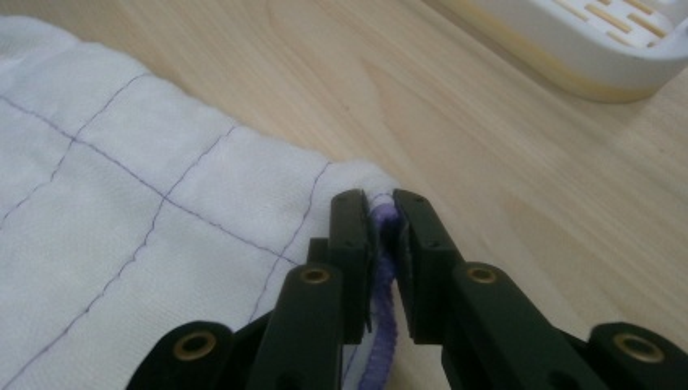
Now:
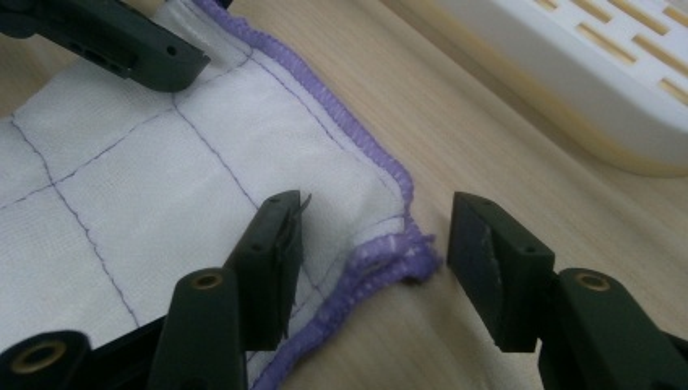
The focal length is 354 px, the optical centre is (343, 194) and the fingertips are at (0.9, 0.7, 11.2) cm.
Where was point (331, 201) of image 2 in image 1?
[354, 89]
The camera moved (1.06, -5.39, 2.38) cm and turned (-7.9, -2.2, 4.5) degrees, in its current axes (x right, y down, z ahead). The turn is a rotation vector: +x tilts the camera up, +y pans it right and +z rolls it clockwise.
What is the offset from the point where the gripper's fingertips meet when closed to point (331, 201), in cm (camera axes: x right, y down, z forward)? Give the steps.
Match in image 1: (354, 89)
Lens distortion: small
Without the rotation = (354, 89) rotated by (7.9, 2.2, -4.5) degrees = (358, 32)
Disparity in y = 32 - 201 = -169 px
Pixels from centre = 32 - 194 = -162 px
Depth = (focal length × move down - pixels from centre × move ahead) / disparity = (354 × (-5.39) - (-162) × 2.38) / (-169) = (-1908.06 - (-385.56)) / (-169) = -1522.5 / (-169) = 9.0 cm
Right of the camera = (x - centre x) × depth / focal length = (331 - 343) × 9.0 / 354 = -0.3 cm
Down from the camera = (y - centre y) × depth / focal length = (201 - 194) × 9.0 / 354 = 0.2 cm
Offset = (right, down, depth) - fingertips = (-0.3, 0.2, 9.0) - (0.9, 0.7, 11.2) = (-1.2, -0.5, -2.2) cm
If I closed now, would that point be between the fingertips? maybe
